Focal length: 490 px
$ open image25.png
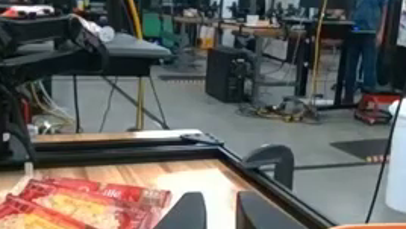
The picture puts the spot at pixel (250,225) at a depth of 0.09 m.
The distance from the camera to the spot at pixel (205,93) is 5.28 m.
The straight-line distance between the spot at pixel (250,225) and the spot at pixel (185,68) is 5.76 m.
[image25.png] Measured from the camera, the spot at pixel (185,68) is 5.82 m away.
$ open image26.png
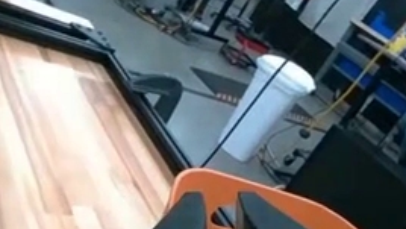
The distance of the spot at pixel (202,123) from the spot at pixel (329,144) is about 0.85 m.
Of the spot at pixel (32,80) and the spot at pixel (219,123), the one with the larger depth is the spot at pixel (219,123).
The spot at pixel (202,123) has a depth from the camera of 3.05 m.
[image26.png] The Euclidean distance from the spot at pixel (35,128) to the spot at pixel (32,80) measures 0.10 m.
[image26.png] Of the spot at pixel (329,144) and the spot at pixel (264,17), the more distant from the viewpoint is the spot at pixel (264,17).
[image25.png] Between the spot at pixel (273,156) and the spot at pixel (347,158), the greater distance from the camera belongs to the spot at pixel (347,158).
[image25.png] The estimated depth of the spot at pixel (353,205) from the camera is 2.74 m.
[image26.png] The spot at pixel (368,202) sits 2.32 m from the camera.
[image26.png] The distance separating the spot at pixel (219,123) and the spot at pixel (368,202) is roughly 1.18 m.
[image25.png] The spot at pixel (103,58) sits 1.05 m from the camera.
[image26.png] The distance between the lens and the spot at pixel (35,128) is 0.50 m.
